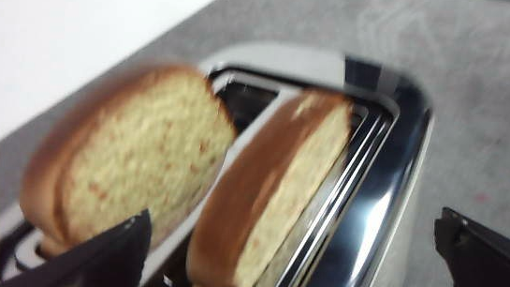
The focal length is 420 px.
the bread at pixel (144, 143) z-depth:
191 millimetres
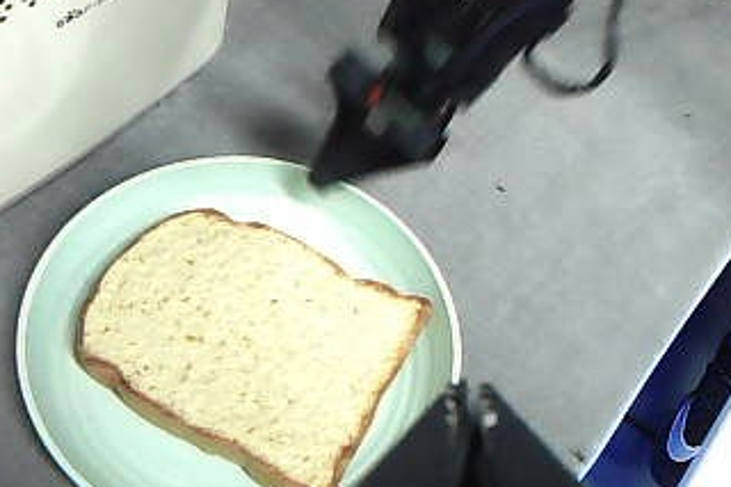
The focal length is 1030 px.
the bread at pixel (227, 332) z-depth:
490 millimetres
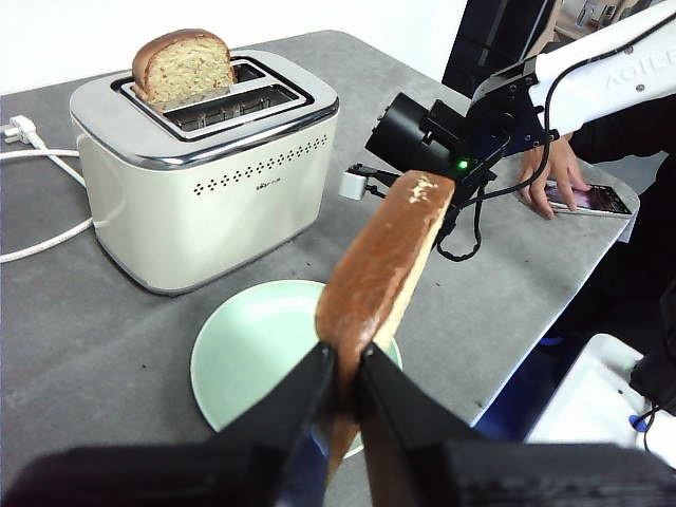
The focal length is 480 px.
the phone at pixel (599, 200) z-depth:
823 millimetres
